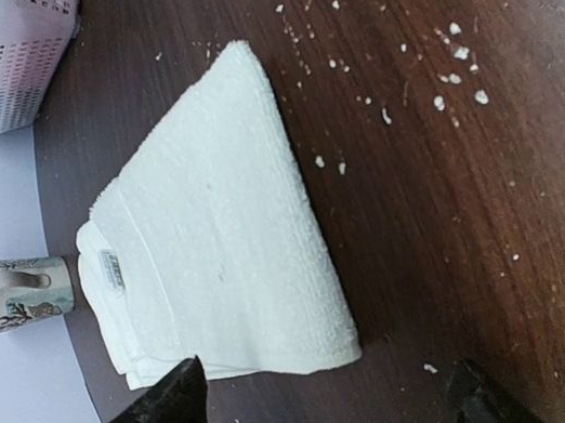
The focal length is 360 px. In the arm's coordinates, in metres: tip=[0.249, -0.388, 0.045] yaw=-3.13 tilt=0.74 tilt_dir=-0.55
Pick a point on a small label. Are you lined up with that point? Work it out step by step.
Small label: at (110, 263)
Spot straight below the gripper: (386, 340)
Gap right in the image ~ -0.199 m
Gap up in the image ~ -0.004 m
Image right, in the arm's axes = (cos(yaw), sin(yaw)) = (cos(-3.13), sin(-3.13)) = (-1.000, -0.012)
Image up, in the arm's axes = (-sin(yaw), cos(yaw)) = (0.012, -1.000)
Move = gap right * image right + gap up * image up = -0.199 * (-1.000, -0.012) + (-0.004) * (0.012, -1.000) = (0.199, 0.006) m
Goal = tip + move = (0.249, -0.388) + (0.199, 0.006) = (0.448, -0.382) m
Distance to move = sqrt(0.199**2 + 0.006**2) = 0.199 m
Lined up (within 0.02 m)? 0.199 >= 0.02, so no
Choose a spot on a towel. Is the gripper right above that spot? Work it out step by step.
Towel: at (207, 264)
Spot straight below the gripper: (386, 340)
Gap right in the image ~ -0.079 m
Gap up in the image ~ 0.019 m
Image right, in the arm's axes = (cos(yaw), sin(yaw)) = (cos(-3.13), sin(-3.13)) = (-1.000, -0.012)
Image up, in the arm's axes = (-sin(yaw), cos(yaw)) = (0.012, -1.000)
Move = gap right * image right + gap up * image up = -0.079 * (-1.000, -0.012) + 0.019 * (0.012, -1.000) = (0.079, -0.018) m
Goal = tip + move = (0.249, -0.388) + (0.079, -0.018) = (0.328, -0.406) m
Distance to move = sqrt(0.079**2 + (-0.018)**2) = 0.081 m
Lined up (within 0.02 m)? 0.081 >= 0.02, so no
